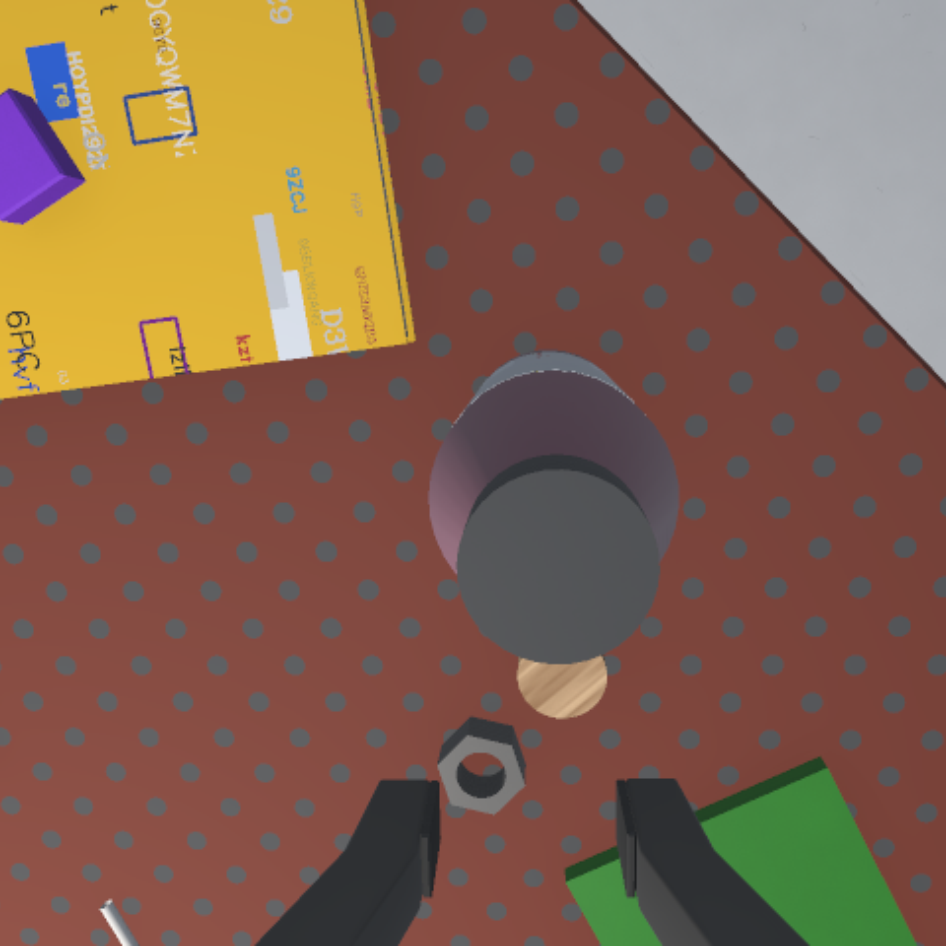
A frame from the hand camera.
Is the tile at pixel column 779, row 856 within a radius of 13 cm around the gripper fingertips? no
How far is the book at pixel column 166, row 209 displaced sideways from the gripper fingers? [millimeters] 103 to the left
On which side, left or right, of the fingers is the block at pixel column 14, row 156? left
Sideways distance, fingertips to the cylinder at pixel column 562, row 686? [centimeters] 1.2 to the right
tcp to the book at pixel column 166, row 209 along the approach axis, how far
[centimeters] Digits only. 13.1
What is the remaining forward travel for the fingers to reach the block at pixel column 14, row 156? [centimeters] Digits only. 12.0
